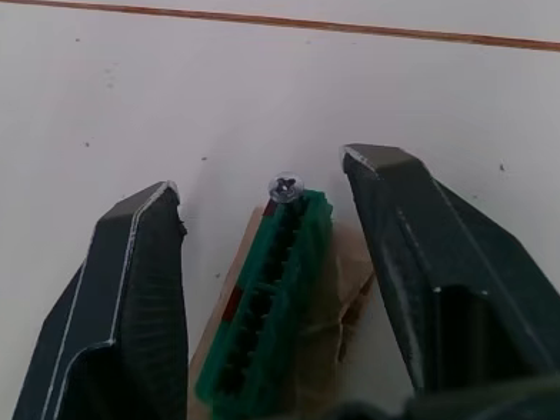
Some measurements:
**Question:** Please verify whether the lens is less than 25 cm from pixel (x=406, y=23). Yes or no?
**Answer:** Yes.

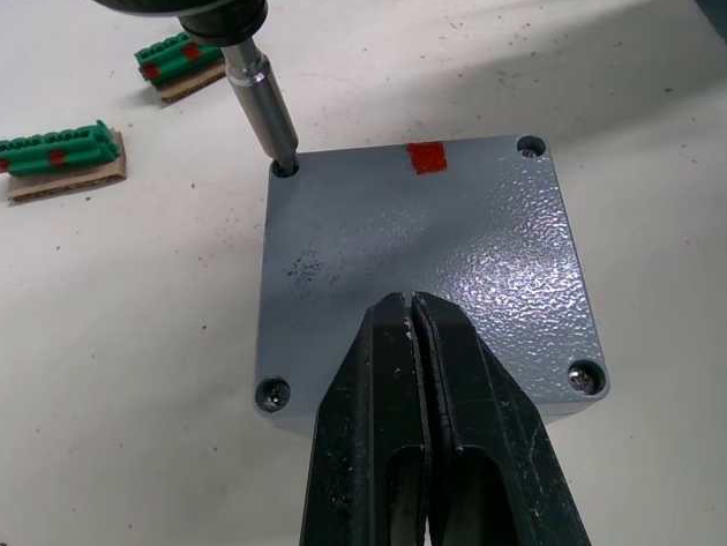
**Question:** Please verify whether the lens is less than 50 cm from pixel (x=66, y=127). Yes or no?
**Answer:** Yes.

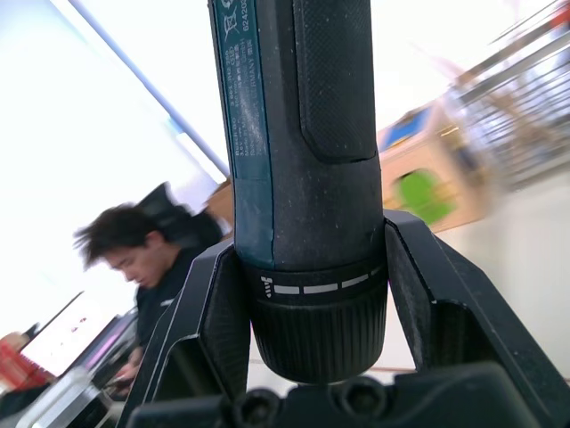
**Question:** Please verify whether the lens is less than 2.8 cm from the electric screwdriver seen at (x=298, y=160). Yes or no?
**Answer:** No.

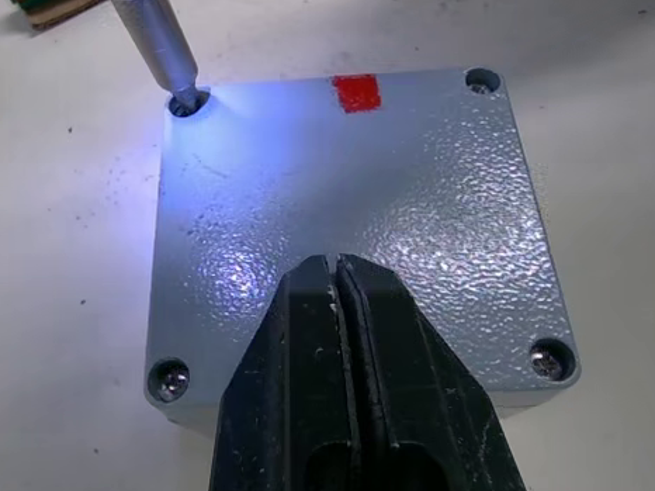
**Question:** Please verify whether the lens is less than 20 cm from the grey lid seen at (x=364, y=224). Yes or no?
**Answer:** Yes.

